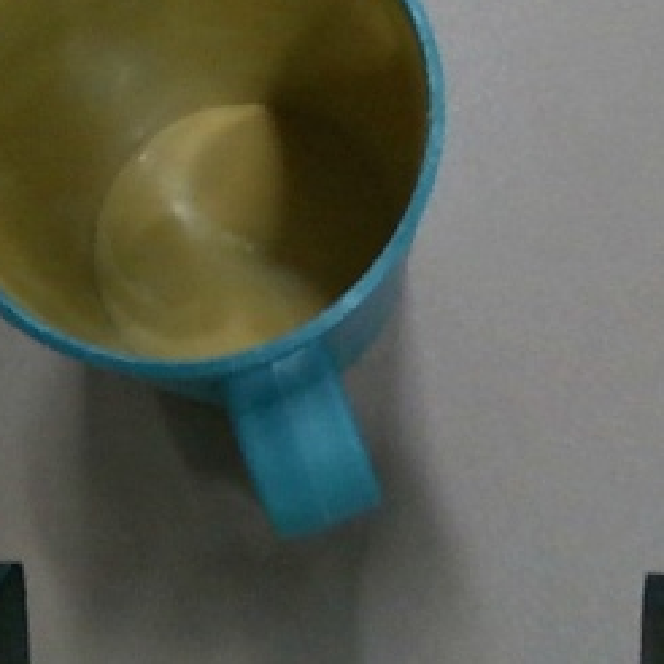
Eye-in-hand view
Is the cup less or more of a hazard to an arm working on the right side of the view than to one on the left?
Less

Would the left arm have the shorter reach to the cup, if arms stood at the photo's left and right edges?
Yes

